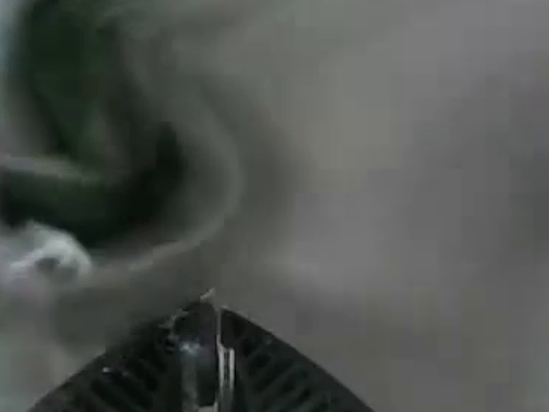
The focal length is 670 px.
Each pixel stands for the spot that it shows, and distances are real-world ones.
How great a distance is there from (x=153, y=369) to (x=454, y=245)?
86mm

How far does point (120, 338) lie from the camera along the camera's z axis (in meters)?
0.165

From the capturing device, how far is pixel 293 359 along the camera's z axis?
4.49 inches

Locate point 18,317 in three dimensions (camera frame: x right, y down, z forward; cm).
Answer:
(-6.2, 2.7, 16.1)

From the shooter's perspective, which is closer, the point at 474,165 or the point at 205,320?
the point at 205,320

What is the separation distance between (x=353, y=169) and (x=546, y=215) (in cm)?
5.0

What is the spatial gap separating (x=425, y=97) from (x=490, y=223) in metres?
0.036

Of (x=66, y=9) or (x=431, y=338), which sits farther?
(x=431, y=338)

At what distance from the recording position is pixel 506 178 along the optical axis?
0.162 metres

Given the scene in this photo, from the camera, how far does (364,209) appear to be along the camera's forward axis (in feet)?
0.528

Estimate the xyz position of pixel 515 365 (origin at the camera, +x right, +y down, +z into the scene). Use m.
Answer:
(0.063, 0.042, 0.176)

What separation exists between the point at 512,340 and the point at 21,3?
14.3cm

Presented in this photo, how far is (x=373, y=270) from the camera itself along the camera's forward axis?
0.165m

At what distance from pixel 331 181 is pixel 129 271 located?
53 millimetres

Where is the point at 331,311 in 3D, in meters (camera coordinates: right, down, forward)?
(0.014, 0.027, 0.167)

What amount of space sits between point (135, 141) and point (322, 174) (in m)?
0.044

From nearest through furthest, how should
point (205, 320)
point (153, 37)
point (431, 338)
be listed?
point (205, 320)
point (153, 37)
point (431, 338)

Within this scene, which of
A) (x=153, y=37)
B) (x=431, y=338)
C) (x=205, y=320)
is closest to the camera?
(x=205, y=320)

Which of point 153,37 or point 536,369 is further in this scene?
point 536,369

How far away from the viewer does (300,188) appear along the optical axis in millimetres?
158

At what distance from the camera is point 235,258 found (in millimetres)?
158

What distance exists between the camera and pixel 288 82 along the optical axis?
0.497 ft

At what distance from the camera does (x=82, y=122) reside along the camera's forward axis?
0.150m
